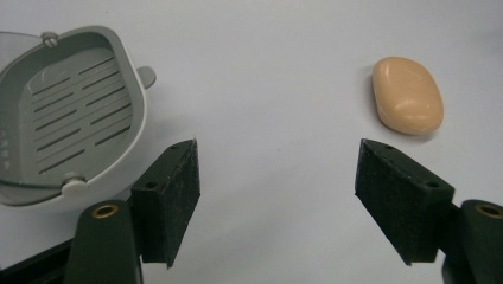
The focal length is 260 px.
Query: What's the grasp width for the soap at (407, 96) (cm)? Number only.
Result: 5.5
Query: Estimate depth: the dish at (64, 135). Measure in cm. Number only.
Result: 14.8
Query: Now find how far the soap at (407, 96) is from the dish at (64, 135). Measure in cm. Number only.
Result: 24.8
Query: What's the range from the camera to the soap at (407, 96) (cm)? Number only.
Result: 21.2
